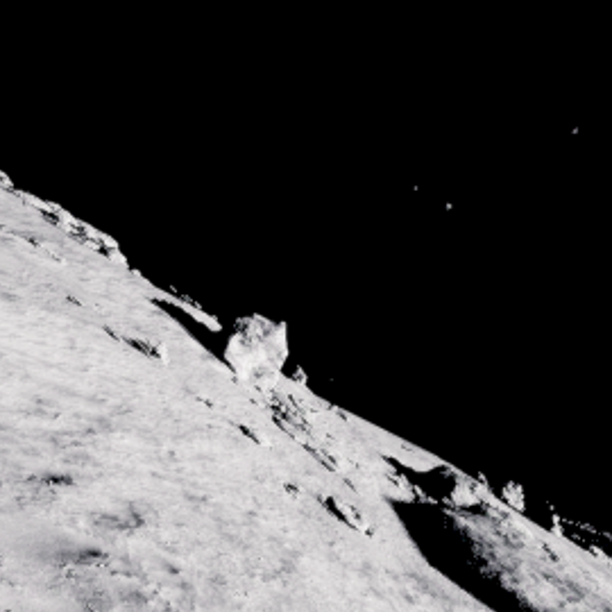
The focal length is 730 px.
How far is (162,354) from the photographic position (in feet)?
77.9

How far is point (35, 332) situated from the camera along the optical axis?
17716 mm

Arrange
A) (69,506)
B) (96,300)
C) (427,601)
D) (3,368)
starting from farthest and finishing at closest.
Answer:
(96,300) → (427,601) → (3,368) → (69,506)

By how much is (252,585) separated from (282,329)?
25.1 m

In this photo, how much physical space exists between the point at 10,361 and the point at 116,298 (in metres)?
15.6

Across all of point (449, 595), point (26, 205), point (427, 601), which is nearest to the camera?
point (427, 601)

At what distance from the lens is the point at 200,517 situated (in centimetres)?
1091

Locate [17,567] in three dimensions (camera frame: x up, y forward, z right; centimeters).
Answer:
(-207, 557, -225)

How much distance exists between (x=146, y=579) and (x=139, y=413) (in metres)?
10.0

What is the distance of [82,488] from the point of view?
889cm

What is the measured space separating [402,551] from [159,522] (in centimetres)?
1464

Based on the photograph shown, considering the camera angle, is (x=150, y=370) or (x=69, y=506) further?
(x=150, y=370)

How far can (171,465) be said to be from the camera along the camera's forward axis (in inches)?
536

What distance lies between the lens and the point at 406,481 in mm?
37696

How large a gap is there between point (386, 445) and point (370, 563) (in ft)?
101

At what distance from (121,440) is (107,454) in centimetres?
135

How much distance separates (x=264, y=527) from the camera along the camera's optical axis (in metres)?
13.2

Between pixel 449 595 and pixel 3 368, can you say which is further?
pixel 449 595

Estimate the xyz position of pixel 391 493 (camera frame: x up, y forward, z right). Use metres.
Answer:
(-8.54, 31.99, 3.83)

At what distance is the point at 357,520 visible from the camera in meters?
20.5

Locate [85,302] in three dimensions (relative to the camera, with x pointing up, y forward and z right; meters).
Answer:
(-0.01, 25.02, -7.54)

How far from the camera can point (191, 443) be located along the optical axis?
17.3 metres

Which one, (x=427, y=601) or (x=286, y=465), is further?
(x=286, y=465)
